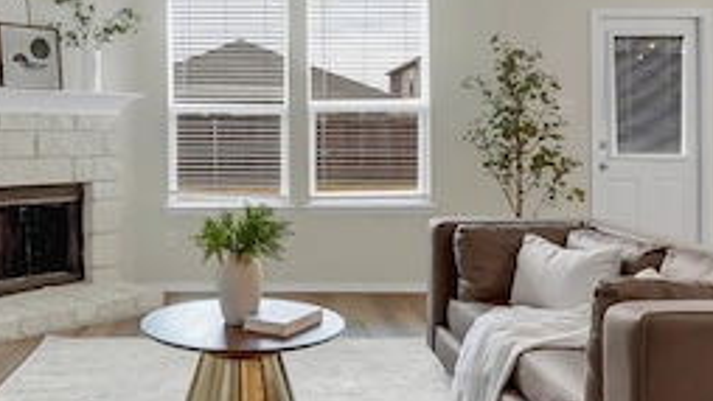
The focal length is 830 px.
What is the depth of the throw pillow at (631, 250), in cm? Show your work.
Endpoints: (567, 235), (661, 265)
True span ≈ 38.2 cm
Span in pixels = √((661 - 567)² + (265 - 235)²) = 99 px
Depth = focal length · true span / span in pixels = 830 · 38.2 / 99 = 320.3 cm
